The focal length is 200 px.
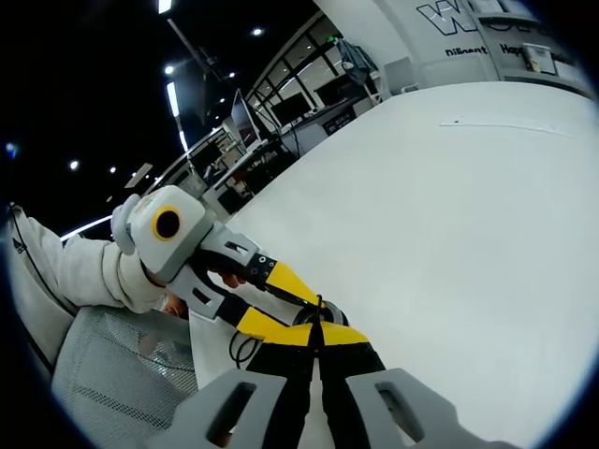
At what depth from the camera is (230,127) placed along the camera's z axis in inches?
190.44

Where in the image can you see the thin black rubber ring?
(318, 305)

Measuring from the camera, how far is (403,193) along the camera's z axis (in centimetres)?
21.1

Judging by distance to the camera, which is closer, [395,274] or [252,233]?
[395,274]

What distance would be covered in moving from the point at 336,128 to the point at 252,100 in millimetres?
3825

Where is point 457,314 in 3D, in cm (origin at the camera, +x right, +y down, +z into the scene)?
(9.4, 5.4, 9.0)

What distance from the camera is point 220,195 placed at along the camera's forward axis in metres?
3.650

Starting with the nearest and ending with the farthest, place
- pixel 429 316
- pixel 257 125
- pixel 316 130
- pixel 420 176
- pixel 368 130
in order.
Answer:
pixel 429 316 → pixel 420 176 → pixel 368 130 → pixel 257 125 → pixel 316 130

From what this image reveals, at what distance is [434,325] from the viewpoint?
0.096 m

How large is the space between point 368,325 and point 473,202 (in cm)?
14.8

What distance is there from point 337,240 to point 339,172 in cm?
19.3

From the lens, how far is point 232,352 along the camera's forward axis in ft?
0.561

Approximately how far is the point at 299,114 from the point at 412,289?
9.239ft

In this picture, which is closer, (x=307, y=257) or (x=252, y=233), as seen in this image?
(x=307, y=257)

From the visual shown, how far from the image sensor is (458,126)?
0.249 m

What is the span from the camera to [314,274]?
197mm

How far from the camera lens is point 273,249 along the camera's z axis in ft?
0.926

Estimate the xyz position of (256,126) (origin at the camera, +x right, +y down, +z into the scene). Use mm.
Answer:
(-190, -379, 643)
